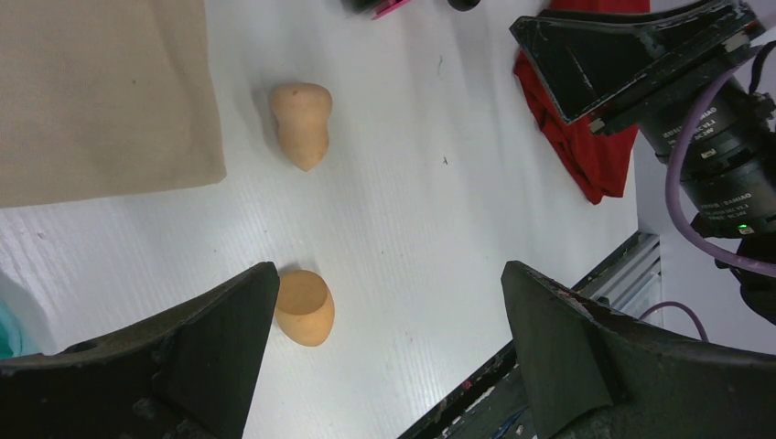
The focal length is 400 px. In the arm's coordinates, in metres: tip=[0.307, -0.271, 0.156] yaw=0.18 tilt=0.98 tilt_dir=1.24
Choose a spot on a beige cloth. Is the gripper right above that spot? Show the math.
Beige cloth: at (112, 123)
Going straight down, the gripper lands at: (262, 237)
Offset right in the picture: about -0.082 m
Offset up in the picture: about 0.065 m
Picture right, in the arm's axes = (cos(yaw), sin(yaw)) = (cos(0.18), sin(0.18)) = (0.984, 0.179)
Picture up, in the arm's axes = (-sin(yaw), cos(yaw)) = (-0.179, 0.984)
Move = offset right * picture right + offset up * picture up = -0.082 * (0.984, 0.179) + 0.065 * (-0.179, 0.984) = (-0.092, 0.049) m
New position = tip + move = (0.307, -0.271) + (-0.092, 0.049) = (0.215, -0.222) m
Length of the move = sqrt((-0.092)^2 + 0.049^2) = 0.104 m
Lined up (within 0.02 m)? 0.104 >= 0.02, so no
